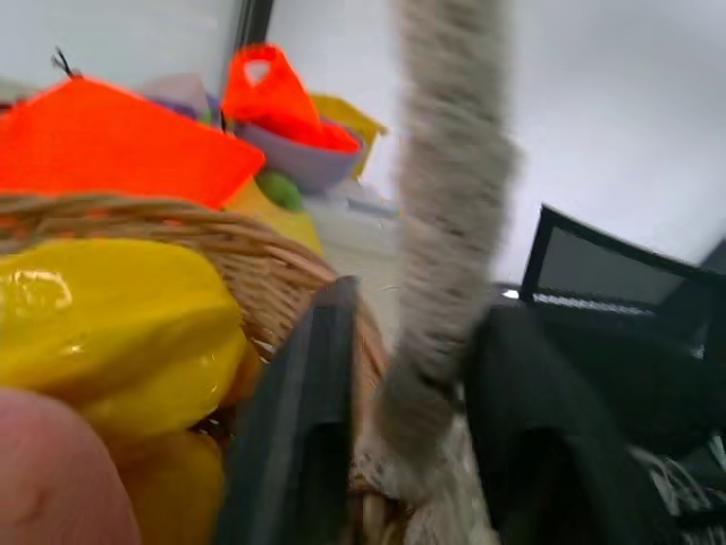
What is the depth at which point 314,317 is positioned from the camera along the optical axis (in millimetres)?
74

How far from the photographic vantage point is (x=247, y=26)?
2.400 ft

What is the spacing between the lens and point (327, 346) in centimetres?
6.8

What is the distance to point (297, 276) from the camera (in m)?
0.190

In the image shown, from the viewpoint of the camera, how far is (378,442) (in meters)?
0.097

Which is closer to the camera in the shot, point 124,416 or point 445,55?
point 445,55

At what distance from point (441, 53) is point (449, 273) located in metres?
0.034

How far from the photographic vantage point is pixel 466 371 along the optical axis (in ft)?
0.257

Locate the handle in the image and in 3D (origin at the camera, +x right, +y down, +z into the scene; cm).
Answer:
[448,204], at (1.5, -1.1, 7.1)

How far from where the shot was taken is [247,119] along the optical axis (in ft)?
1.336

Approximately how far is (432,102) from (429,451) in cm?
6.9

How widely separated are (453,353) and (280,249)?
125 mm

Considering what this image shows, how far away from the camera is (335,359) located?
6.7 centimetres

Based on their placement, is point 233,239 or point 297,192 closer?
point 233,239

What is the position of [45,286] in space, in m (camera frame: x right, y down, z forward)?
(-0.088, 0.004, 0.125)

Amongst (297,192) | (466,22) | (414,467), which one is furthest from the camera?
(297,192)

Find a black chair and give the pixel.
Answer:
[618, 285]

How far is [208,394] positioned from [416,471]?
0.077 m

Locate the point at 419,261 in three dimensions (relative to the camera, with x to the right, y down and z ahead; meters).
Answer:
(0.010, -0.002, 0.075)
